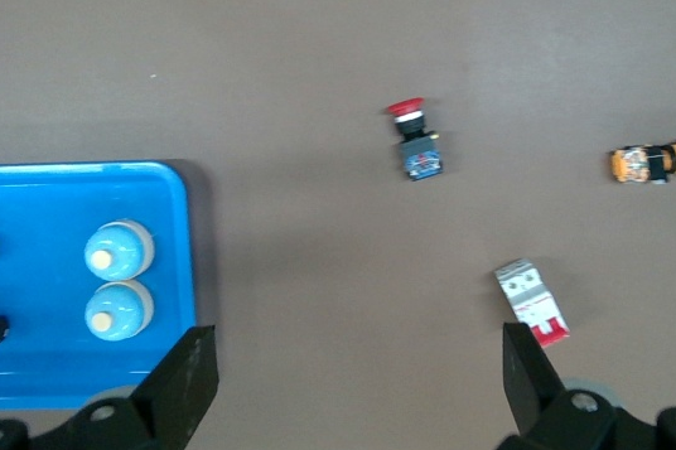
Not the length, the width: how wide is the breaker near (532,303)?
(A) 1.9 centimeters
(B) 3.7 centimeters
(B)

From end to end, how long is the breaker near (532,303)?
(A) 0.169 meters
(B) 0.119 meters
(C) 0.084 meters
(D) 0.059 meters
(C)

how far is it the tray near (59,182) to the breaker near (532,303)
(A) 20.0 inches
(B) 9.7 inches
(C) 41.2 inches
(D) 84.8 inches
(A)

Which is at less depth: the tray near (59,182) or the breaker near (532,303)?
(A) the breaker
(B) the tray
(A)

